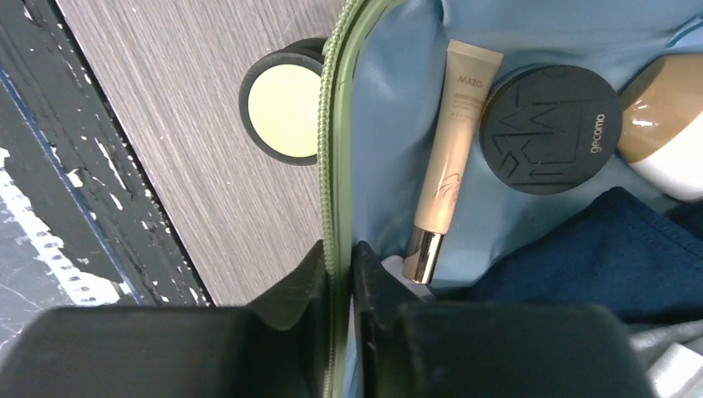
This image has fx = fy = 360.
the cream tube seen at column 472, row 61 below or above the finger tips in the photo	above
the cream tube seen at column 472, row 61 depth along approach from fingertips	8.2 cm
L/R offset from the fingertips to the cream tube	right: 6.4 cm
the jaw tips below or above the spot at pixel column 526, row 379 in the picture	above
